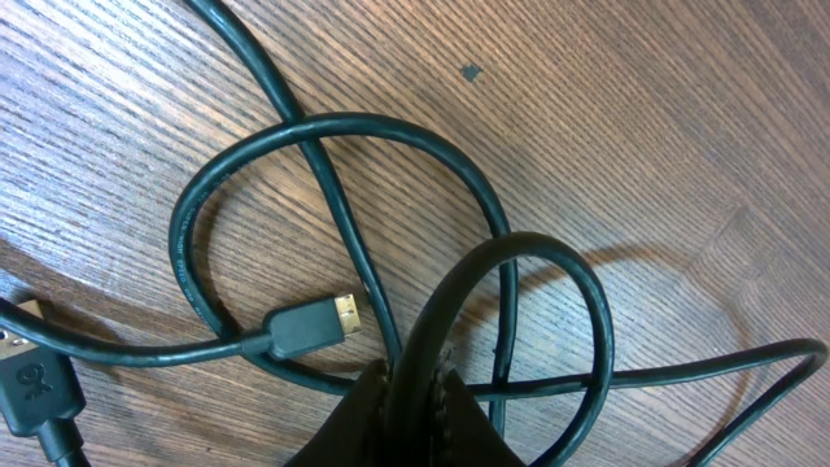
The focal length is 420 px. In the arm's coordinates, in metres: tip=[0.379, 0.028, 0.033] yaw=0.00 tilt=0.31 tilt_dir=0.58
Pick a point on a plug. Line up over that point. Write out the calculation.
Plug: pixel (306, 326)
Spot straight below the gripper: (379, 304)
Gap right in the picture ~ -0.022 m
Gap up in the picture ~ -0.002 m
Picture right, in the arm's axes = (cos(yaw), sin(yaw)) = (cos(0.00), sin(0.00)) = (1.000, 0.000)
Picture up, in the arm's axes = (-sin(yaw), cos(yaw)) = (0.000, 1.000)
Move = gap right * picture right + gap up * picture up = -0.022 * (1.000, 0.000) + (-0.002) * (0.000, 1.000) = (-0.022, -0.002) m
Target = tip + move = (0.379, 0.028) + (-0.022, -0.002) = (0.357, 0.026) m
Length of the move = sqrt((-0.022)**2 + (-0.002)**2) = 0.022 m
Lined up before moving (within 0.02 m)? 0.022 >= 0.02, so no
